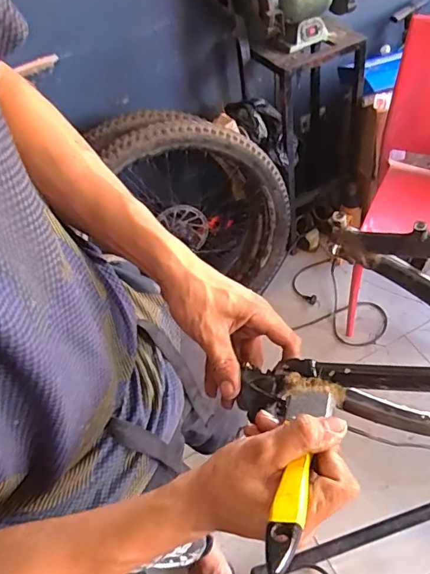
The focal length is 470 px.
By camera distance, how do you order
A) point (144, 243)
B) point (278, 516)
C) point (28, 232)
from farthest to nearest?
point (144, 243) → point (28, 232) → point (278, 516)

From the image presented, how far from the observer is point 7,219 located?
0.975 ft

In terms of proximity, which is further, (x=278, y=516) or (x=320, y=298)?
(x=320, y=298)

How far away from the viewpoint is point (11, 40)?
0.367 m

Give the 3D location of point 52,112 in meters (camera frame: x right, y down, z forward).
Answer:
(-0.133, -0.145, 0.440)

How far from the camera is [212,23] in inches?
56.22

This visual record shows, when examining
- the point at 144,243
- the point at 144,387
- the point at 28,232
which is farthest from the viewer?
the point at 144,387

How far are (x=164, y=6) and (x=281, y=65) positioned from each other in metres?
0.333

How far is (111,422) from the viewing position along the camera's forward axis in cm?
48.3

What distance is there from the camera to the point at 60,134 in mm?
434

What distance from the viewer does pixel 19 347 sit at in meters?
0.296

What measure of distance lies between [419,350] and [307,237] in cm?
57.2

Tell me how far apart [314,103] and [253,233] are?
594mm

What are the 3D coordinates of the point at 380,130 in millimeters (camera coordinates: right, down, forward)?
(535, -495, 1490)

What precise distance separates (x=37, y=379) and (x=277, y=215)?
1214mm

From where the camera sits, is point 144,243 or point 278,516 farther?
point 144,243

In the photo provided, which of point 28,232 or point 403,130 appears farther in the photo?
point 403,130

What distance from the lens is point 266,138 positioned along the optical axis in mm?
1468

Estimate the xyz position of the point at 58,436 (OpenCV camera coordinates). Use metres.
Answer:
(-0.115, 0.115, 0.372)

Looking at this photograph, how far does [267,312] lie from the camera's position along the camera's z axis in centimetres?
42.5

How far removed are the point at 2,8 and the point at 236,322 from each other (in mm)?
277

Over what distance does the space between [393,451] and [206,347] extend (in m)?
1.088

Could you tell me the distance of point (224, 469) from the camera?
32.3 cm
